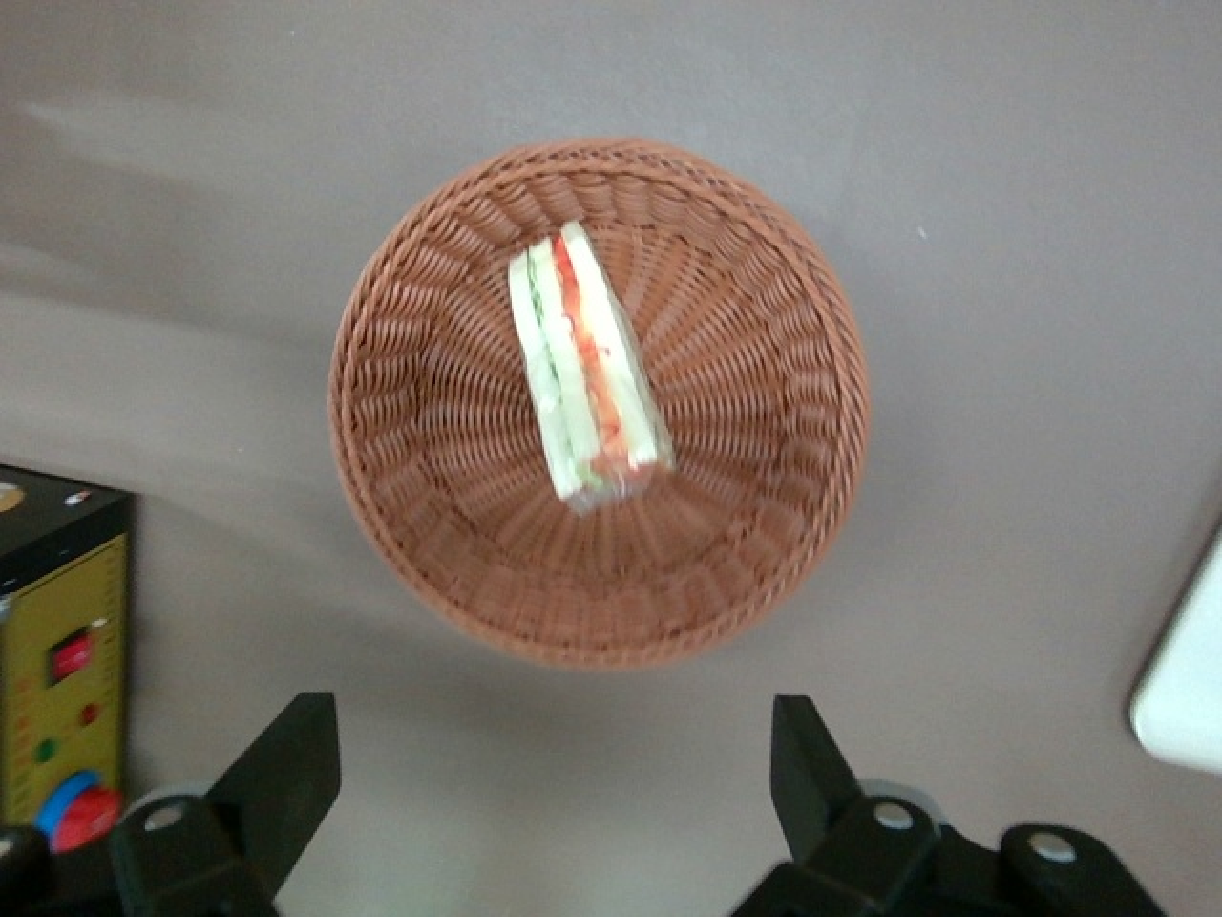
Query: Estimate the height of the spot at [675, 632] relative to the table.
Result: It's 46 mm up.
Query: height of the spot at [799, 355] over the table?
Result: Its height is 23 mm.
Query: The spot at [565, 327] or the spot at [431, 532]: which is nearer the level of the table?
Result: The spot at [431, 532] is lower.
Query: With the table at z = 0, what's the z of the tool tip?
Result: The tips are 303 mm up.
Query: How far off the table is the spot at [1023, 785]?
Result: It's 0 mm up.
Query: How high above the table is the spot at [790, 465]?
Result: It's 21 mm up.
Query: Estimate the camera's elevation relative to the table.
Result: The camera is at 446 mm.
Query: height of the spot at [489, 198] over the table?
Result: It's 45 mm up.
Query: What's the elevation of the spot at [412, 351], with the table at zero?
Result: It's 20 mm up.
